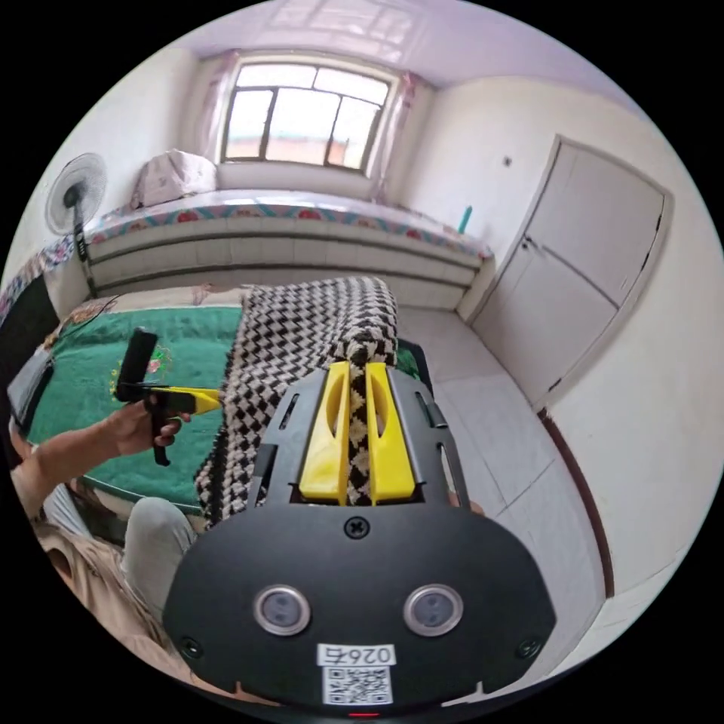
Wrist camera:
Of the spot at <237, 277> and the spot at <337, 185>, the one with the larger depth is the spot at <337, 185>.
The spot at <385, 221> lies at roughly 1.6m from the camera.
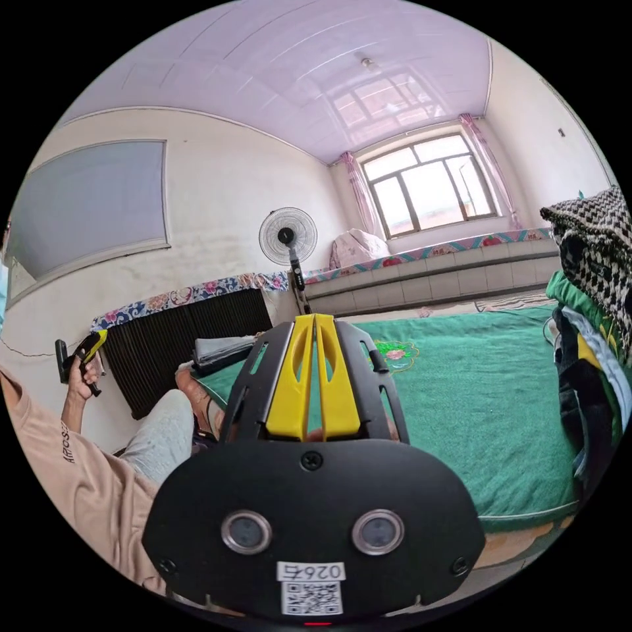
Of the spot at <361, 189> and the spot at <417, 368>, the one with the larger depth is the spot at <361, 189>.
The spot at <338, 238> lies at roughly 3.1m from the camera.
